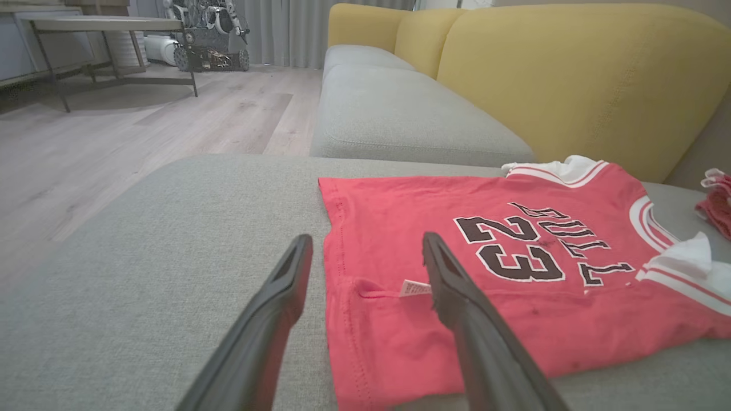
Prompt: the depth at the table at (108, 25)?
Response: 1.41 m.

Prompt: Would you say the surface at (151, 56) is behind the surface at (597, 256), depth-wise, from the camera's view?
Response: Yes.

Prompt: Tell me how far into the scene the surface at (389, 23) sits, measured from the camera.
Response: 2.44 m.

Prompt: How much distance separates the camera from the surface at (667, 234)?
Response: 0.31 m.

Prompt: Looking at this photo, what's the depth of the surface at (627, 158)?
Response: 0.63 m.

